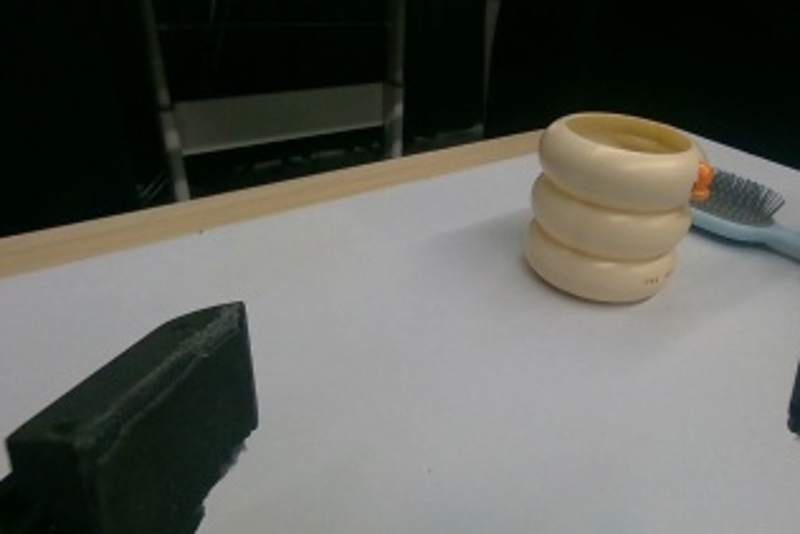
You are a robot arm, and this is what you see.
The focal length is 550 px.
(1) Scanning sideways across the image, starting from which edge, left or right, would the cream ribbed cup turn up later?
Solution: Left.
(2) If you counted objects on each side of the photo's vertical midline, which side's count, left or right, would leave out the cream ribbed cup?
Solution: Left.
